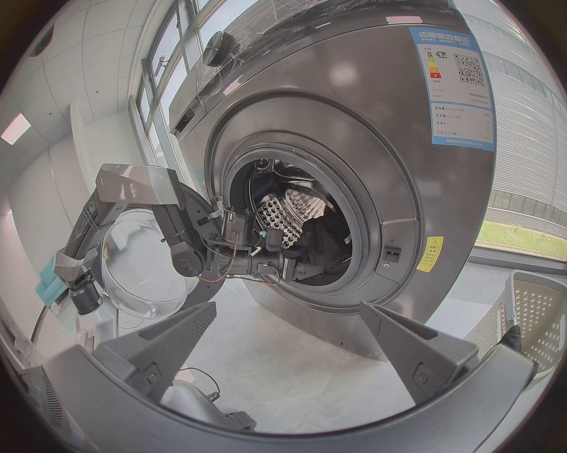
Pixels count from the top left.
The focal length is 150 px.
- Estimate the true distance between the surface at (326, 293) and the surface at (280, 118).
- 328 mm.
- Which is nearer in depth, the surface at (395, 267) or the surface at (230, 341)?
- The surface at (395, 267).
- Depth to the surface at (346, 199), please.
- 177 mm.
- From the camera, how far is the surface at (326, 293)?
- 308 mm.
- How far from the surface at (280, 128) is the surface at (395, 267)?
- 245 mm.
